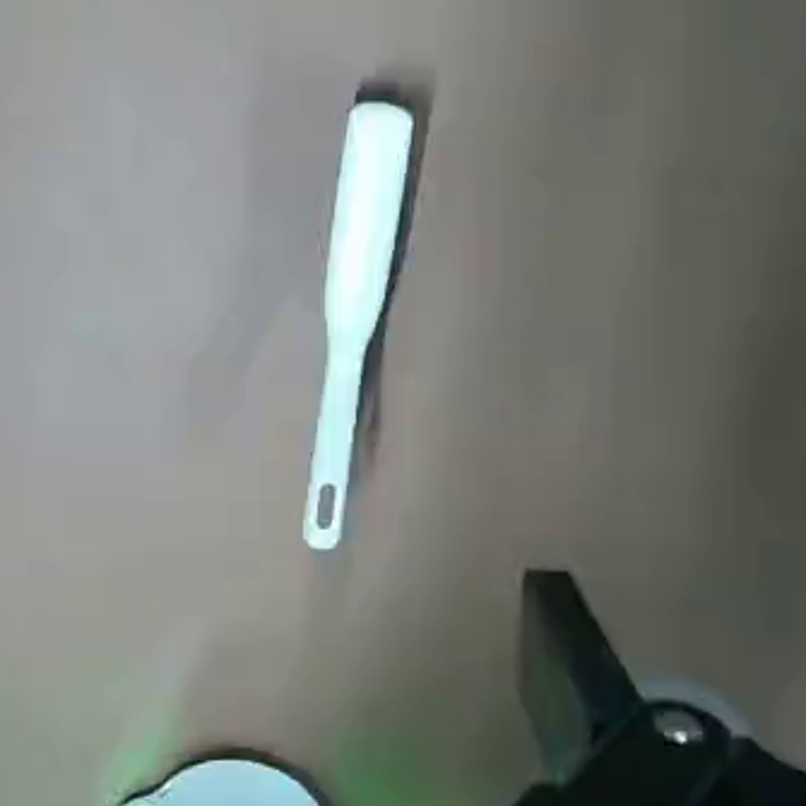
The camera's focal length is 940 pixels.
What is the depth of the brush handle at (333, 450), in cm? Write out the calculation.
True size ≈ 12.6 cm
Edge pixels: (319, 549), (348, 347)
Apparent size = √((348 − 319)² + (549 − 347)²) = 204 px
Distance = focal length × true size / apparent size = 940 × 12.6 / 204 = 58.1 cm
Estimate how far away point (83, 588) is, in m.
0.691
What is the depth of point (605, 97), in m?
0.591
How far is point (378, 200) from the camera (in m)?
0.559
